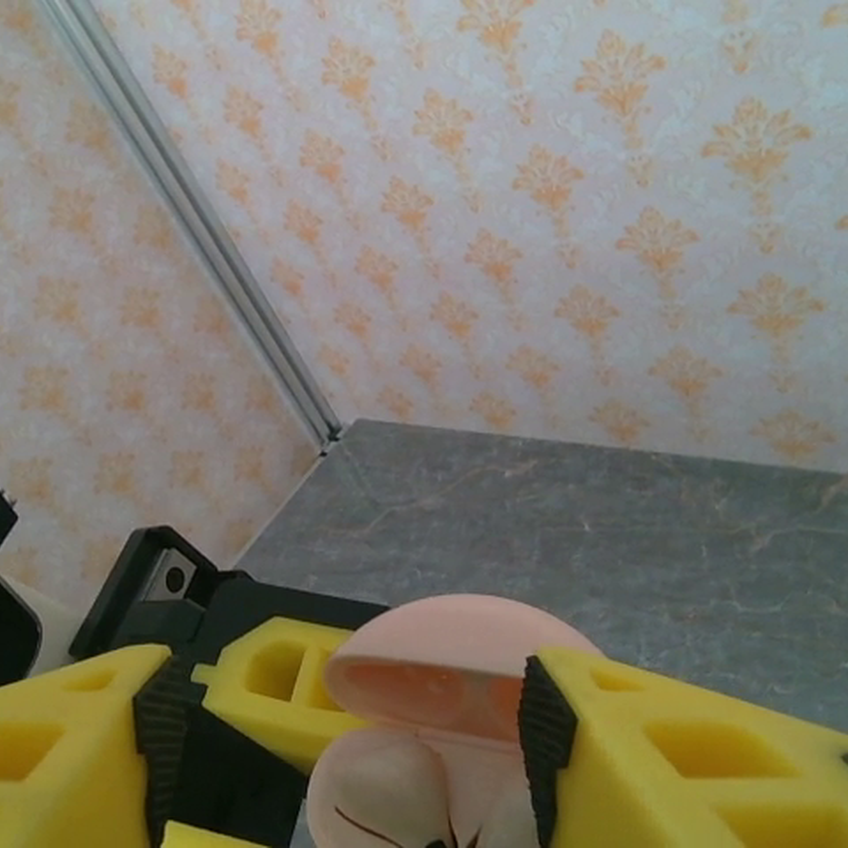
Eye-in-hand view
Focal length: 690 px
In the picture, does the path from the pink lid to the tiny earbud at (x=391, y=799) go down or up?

Down.

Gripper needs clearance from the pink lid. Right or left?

Left.

